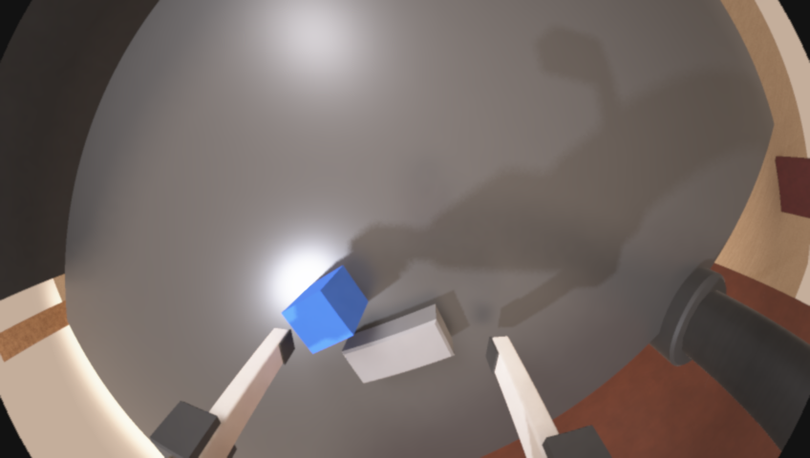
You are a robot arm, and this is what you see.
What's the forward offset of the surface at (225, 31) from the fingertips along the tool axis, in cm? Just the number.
3.2
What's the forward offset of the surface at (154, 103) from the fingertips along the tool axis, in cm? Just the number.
3.5
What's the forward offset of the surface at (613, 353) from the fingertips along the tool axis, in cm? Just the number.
1.2
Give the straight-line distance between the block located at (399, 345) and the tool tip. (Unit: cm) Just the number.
0.6
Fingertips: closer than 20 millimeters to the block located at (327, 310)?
No.
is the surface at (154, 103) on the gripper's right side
No.
